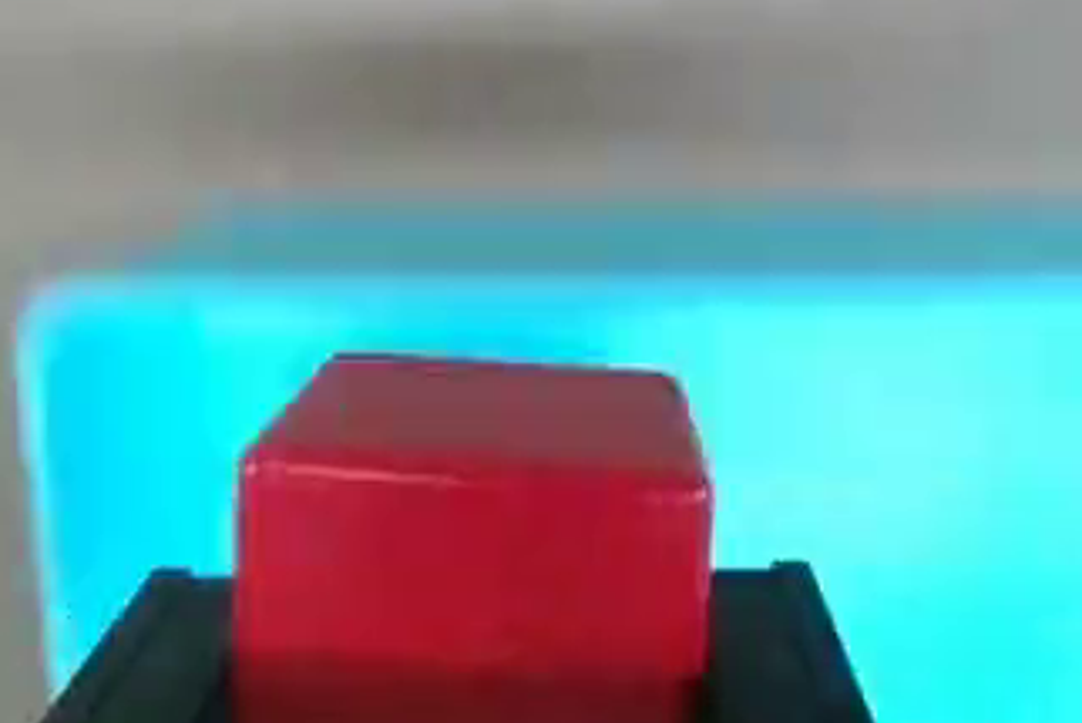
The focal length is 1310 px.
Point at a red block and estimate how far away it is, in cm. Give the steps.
Location: (465, 627)
Endpoints: (233, 622), (706, 646)
Size in the image = √((706 - 233)² + (646 - 622)²) = 474 px
Physical size ≈ 4.3 cm
Distance from the camera = focal length · physical size / size in the image = 1310 · 4.3 / 474 = 11.9 cm
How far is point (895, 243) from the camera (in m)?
0.30
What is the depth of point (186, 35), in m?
0.32
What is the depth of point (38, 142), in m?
0.33
